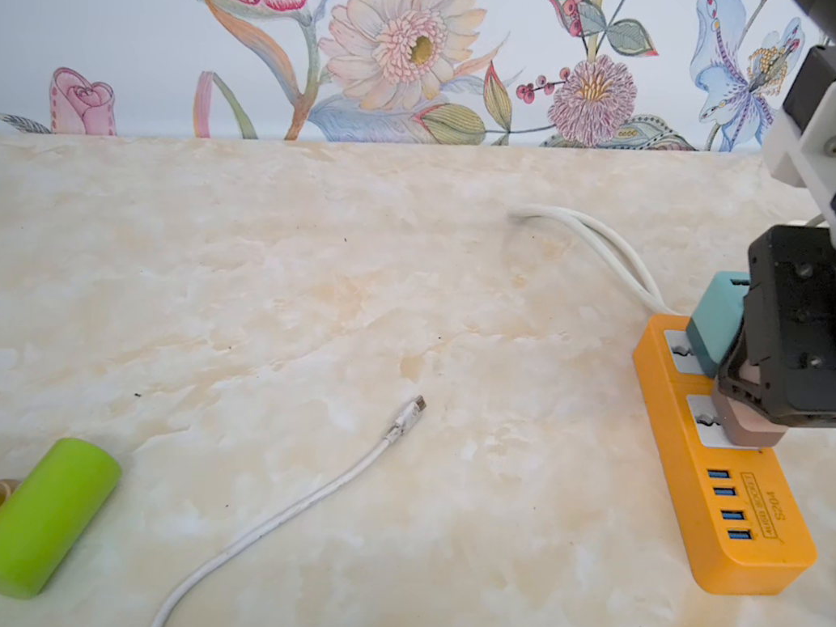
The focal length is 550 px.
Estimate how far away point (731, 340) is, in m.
0.279
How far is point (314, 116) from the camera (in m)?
0.494
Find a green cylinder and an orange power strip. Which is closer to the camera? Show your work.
Green cylinder: at (9, 561), depth ≈ 20.6 cm
Orange power strip: at (742, 523), depth ≈ 25.3 cm
Depths: 20.6 < 25.3
Answer: green cylinder
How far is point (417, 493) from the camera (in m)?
0.278
